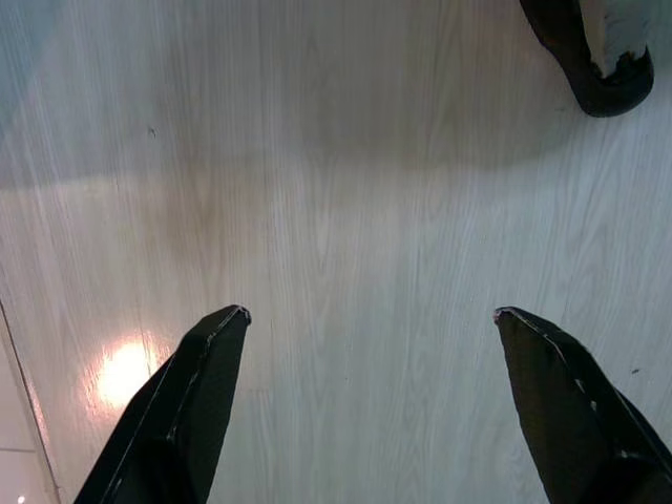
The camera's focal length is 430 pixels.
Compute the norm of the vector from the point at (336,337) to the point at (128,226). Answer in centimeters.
about 24.5 cm
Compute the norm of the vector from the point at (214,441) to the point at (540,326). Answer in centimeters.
about 7.2 cm
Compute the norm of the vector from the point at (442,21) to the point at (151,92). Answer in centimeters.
about 26.2 cm
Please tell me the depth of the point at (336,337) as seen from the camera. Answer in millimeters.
about 477 mm
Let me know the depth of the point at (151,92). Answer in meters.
about 0.383 m
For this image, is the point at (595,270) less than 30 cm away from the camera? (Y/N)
N
